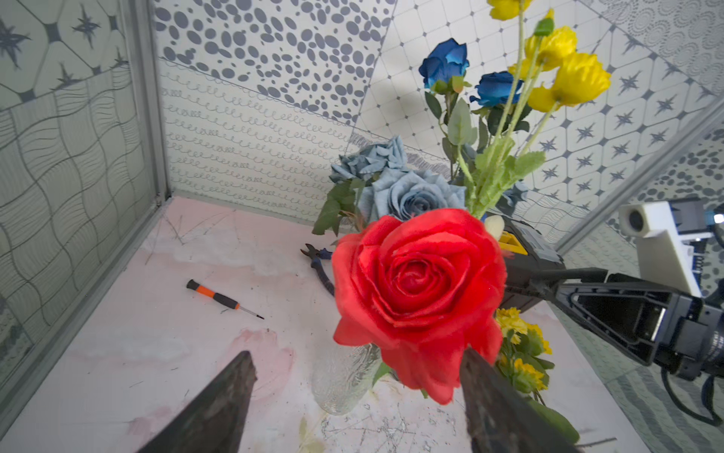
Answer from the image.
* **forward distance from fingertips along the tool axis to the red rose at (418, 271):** 3 centimetres
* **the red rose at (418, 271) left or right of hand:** Right
